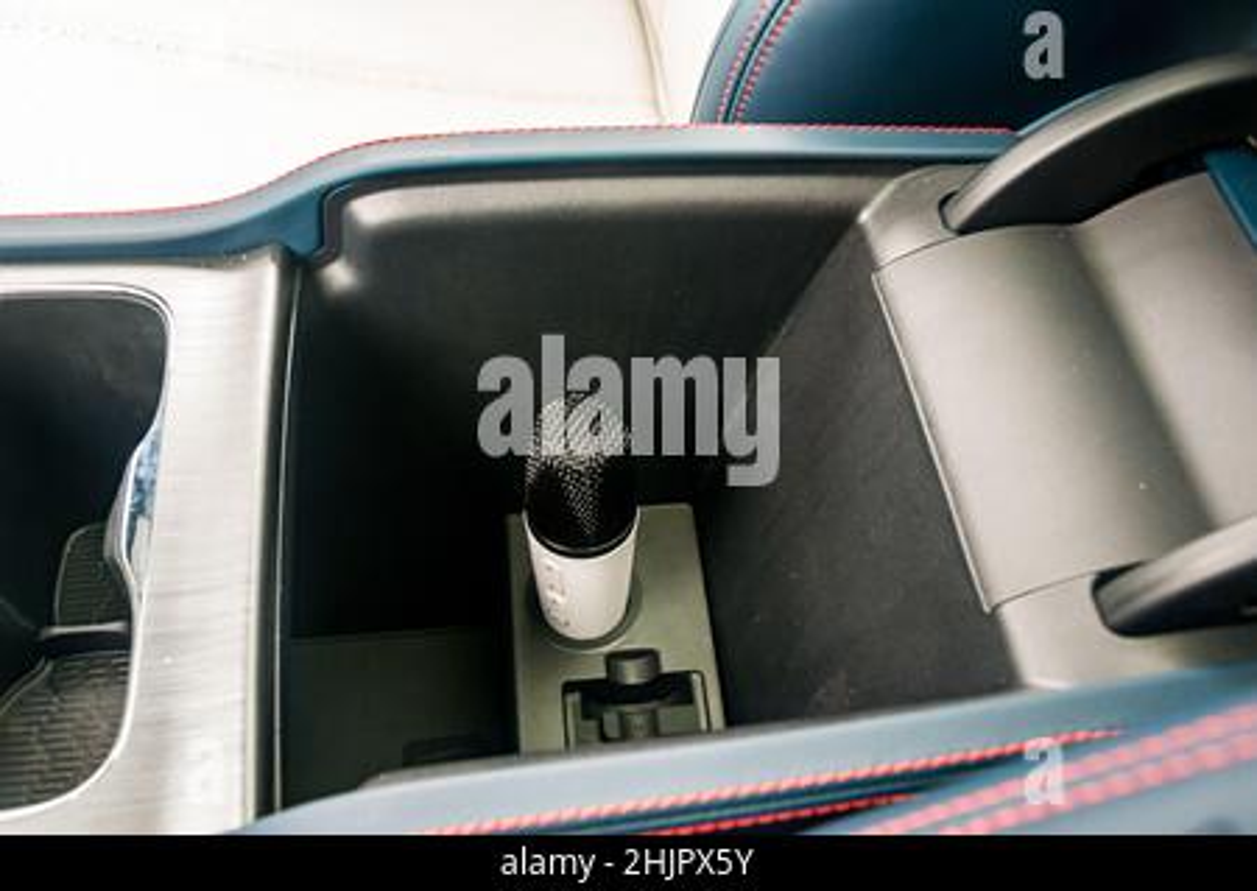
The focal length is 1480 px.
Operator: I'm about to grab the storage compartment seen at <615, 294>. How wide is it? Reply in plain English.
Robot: Close to 19.9 cm.
